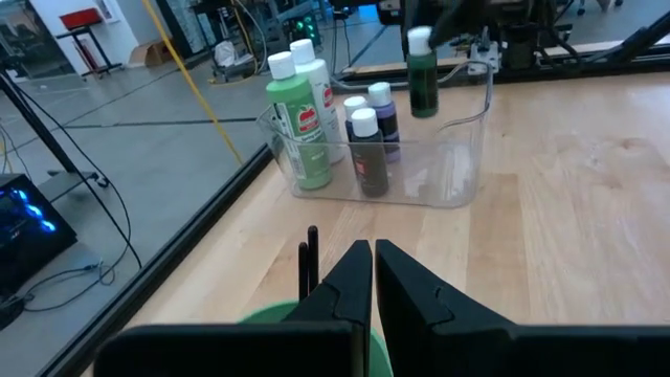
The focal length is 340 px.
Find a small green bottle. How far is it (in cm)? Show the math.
Pixel: (422, 58)
Endpoints: (408, 72), (436, 71)
Apparent size = sqrt((436 - 408)^2 + (72 - 71)^2) = 28 px
Physical size: about 3.0 cm
Depth = focal length * physical size / apparent size = 340 * 3.0 / 28 = 36.4 cm
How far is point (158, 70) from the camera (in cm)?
512.4
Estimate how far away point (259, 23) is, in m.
3.843
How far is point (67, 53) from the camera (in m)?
5.099
